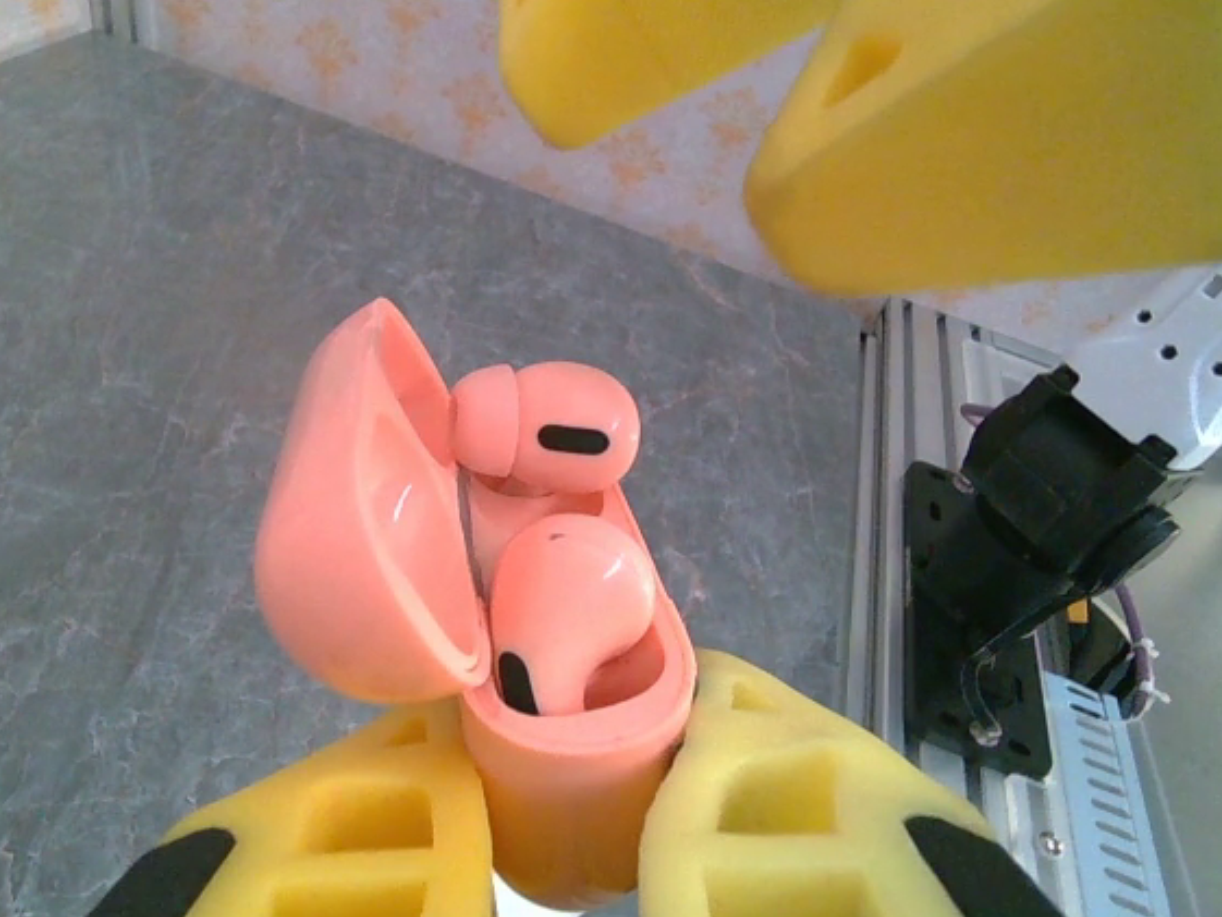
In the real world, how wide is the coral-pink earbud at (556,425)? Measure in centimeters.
1.9 centimeters
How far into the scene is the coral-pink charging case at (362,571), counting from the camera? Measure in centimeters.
6.5 centimeters
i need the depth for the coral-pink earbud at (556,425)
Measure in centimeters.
8.9 centimeters
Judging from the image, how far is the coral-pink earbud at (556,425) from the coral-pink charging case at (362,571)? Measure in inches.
1.2 inches
